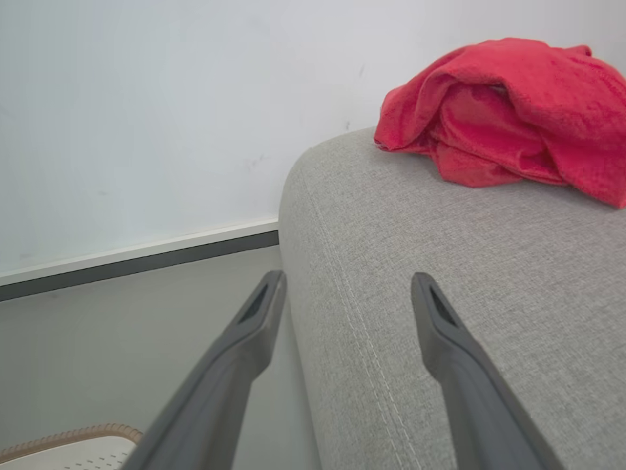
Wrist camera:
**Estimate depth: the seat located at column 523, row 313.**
15.6 centimeters or so.

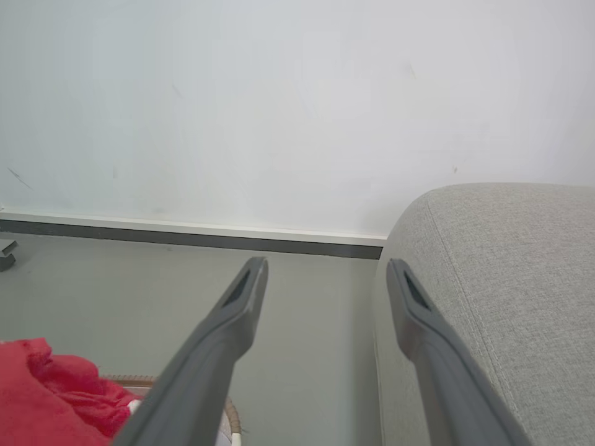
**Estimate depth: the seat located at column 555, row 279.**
21.3 centimeters or so.

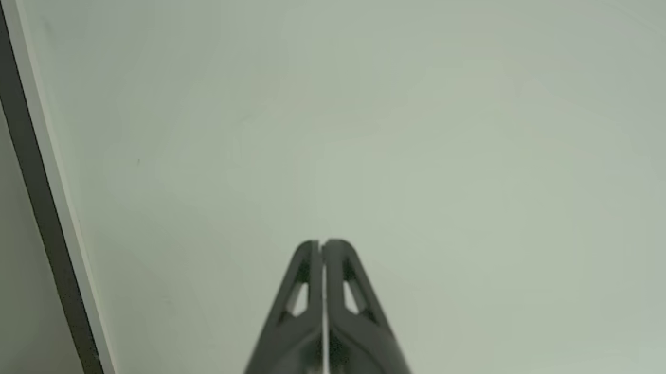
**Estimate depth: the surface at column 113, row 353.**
91.0 centimeters or so.

